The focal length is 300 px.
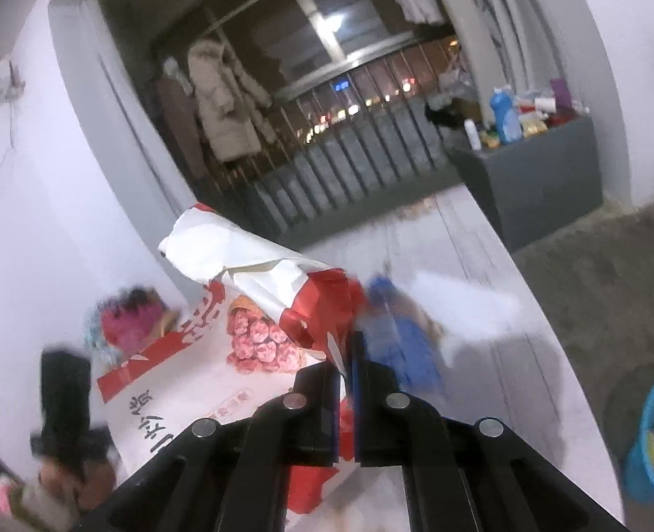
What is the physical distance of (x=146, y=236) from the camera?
1268mm

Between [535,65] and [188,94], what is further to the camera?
[188,94]

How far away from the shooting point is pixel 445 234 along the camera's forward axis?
0.41 m

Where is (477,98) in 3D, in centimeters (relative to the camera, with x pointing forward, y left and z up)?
(110.8, -69.0, 80.2)

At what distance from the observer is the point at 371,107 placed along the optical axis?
2.09 metres

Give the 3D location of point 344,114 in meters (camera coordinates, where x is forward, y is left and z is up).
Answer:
(2.149, -0.124, 1.210)

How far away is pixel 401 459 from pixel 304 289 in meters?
0.07

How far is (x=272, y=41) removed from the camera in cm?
202.4

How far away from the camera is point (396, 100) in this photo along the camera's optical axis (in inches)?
79.18

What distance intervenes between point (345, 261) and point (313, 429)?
1.401 feet

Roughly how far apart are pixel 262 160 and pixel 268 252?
8.297 feet

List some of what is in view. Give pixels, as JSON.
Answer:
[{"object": "large red-and-white printed plastic bag", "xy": [250, 320]}, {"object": "round blue plastic bin", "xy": [641, 465]}]

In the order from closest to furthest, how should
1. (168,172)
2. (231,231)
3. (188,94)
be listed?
1. (231,231)
2. (168,172)
3. (188,94)

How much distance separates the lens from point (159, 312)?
1.38 meters

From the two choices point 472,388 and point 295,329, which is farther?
point 472,388

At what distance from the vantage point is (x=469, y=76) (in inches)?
42.17

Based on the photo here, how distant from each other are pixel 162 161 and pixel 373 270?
1.38m

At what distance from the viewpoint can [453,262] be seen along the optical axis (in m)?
0.35
